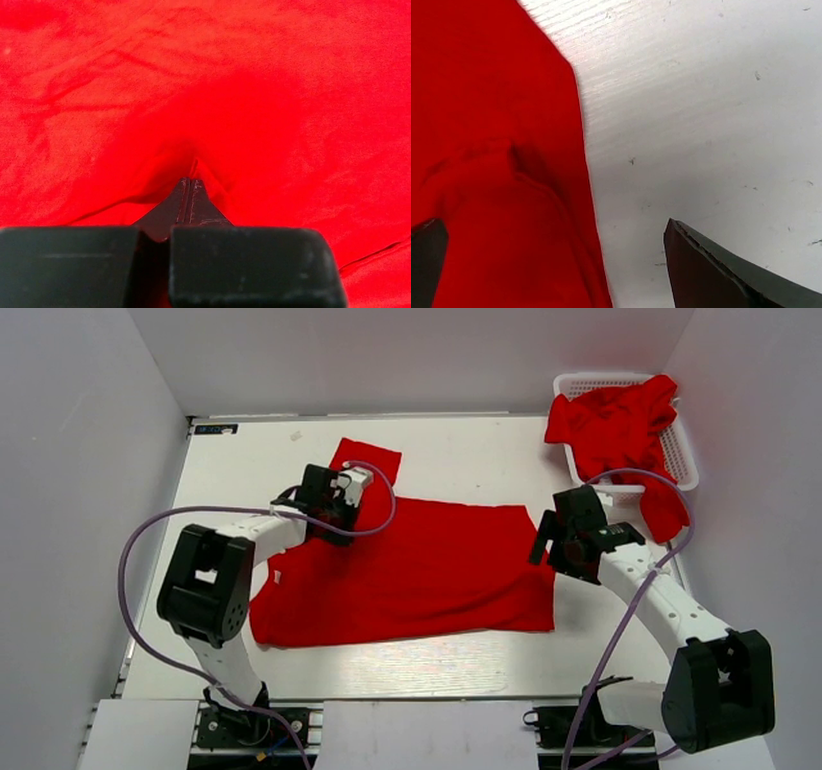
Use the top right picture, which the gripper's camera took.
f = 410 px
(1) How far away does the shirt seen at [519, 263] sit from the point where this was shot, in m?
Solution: Approx. 0.232 m
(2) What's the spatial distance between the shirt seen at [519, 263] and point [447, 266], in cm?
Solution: Approx. 4.4 cm
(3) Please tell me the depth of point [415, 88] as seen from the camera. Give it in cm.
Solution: Approx. 20.5 cm
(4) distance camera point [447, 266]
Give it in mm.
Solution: Approx. 230 mm
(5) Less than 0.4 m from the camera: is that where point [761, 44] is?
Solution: Yep
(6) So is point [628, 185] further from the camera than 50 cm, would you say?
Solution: Nope
